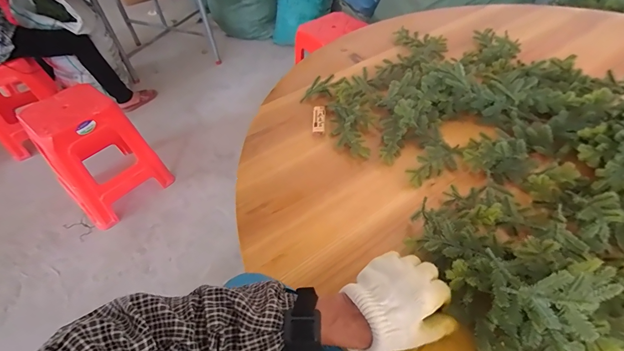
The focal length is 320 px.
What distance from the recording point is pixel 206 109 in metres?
1.928

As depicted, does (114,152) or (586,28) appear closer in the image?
(586,28)

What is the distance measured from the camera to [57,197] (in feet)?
4.838

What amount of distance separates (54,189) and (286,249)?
1569 mm

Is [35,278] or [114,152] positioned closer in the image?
[35,278]

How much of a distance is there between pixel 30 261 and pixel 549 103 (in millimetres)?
1784

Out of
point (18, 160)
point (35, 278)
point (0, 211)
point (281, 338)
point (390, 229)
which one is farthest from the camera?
point (18, 160)

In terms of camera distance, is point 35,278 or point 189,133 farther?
point 189,133

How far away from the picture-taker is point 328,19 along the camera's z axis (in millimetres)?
1671

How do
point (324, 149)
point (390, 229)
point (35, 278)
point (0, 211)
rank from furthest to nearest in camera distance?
point (0, 211) > point (35, 278) > point (324, 149) > point (390, 229)

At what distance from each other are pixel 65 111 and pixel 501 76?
1401 millimetres

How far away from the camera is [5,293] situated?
3.988 feet

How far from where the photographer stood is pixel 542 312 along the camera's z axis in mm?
295

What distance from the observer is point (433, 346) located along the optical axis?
1.141ft

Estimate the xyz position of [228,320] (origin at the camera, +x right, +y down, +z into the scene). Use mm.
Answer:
(-81, 141, 315)

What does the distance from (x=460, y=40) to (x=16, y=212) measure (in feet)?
6.358

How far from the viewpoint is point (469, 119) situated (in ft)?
1.964

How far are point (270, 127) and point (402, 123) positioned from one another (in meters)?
0.242

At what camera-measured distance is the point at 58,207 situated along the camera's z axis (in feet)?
4.830

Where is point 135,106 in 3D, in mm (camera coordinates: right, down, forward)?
(-1050, -409, 1933)

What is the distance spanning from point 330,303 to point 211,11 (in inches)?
105.82

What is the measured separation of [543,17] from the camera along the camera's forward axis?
2.838ft

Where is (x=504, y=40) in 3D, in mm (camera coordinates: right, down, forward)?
(416, -292, 703)
